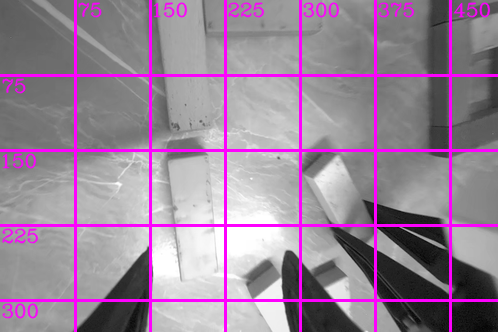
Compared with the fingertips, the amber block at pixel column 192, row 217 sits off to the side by 0.02 meters left.
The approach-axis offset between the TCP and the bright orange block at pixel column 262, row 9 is 0.10 meters.
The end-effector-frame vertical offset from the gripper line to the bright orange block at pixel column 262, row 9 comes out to 0.10 meters up.
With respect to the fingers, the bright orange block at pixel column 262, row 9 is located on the right.
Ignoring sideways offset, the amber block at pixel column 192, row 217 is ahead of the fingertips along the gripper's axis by 0.05 meters.
